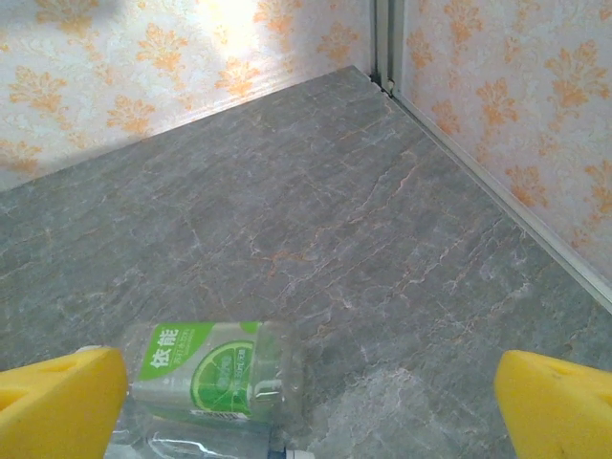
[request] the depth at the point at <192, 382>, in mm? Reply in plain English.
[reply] The estimated depth of the point at <192, 382> from the camera is 225 mm.
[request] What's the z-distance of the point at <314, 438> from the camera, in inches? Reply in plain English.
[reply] The point at <314, 438> appears at a camera distance of 9.7 in.
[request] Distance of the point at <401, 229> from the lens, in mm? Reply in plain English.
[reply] Seen from the camera, the point at <401, 229> lies at a depth of 341 mm.
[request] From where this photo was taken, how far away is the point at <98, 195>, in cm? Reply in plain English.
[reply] The point at <98, 195> is at a depth of 43.4 cm.
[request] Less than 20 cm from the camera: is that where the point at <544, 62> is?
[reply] no
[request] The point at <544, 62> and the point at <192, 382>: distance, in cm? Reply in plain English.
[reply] A straight line from the point at <544, 62> to the point at <192, 382> would be 36.4 cm long.
